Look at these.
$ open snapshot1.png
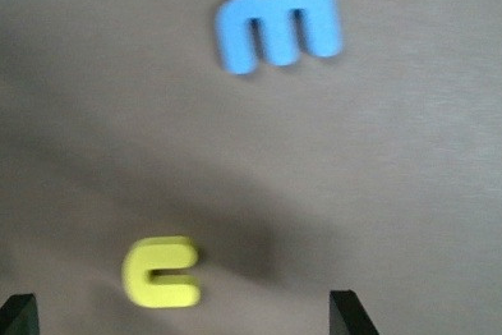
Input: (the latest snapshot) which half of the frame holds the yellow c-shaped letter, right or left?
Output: left
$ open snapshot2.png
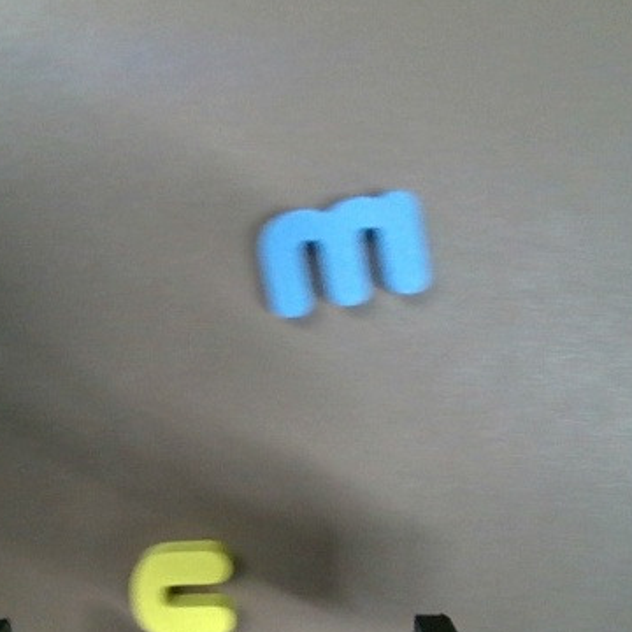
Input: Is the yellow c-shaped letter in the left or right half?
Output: left
